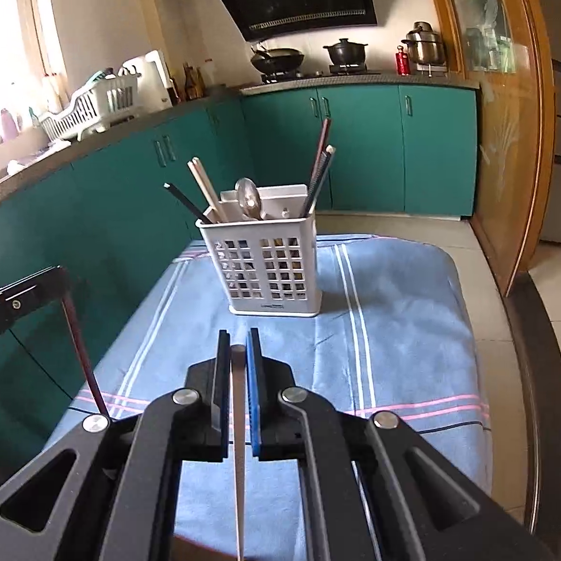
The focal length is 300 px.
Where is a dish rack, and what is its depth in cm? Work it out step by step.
Position in the image: (263, 261)
Endpoints: (212, 258), (316, 249)
Size in the image = sqrt((316 - 212)^2 + (258 - 249)^2) = 104 px
Real size ≈ 13.7 cm
Distance from the camera = focal length * real size / size in the image = 300 * 13.7 / 104 = 39.5 cm
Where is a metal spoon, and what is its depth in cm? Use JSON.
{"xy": [247, 196], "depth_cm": 37.0}
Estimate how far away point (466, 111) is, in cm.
97.6
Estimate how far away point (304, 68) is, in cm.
159.9
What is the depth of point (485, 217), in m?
1.079
